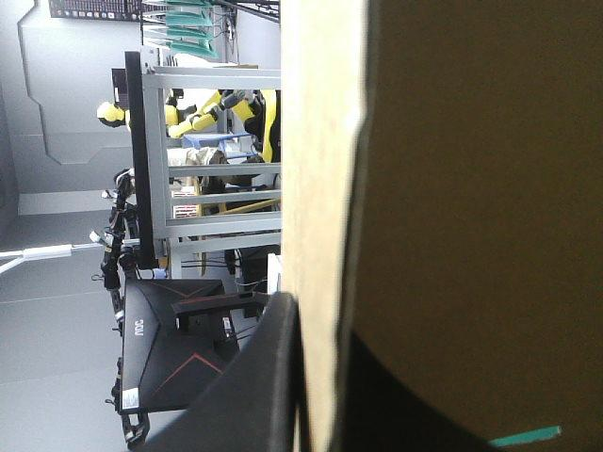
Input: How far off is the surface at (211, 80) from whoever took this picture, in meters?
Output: 1.460m
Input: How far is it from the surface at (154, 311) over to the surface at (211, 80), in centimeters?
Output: 145.9cm
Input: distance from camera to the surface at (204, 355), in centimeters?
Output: 211.4cm
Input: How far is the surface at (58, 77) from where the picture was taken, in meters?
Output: 4.166m
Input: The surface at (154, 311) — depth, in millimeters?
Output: 2454mm
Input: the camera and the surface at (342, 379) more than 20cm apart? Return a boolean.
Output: False
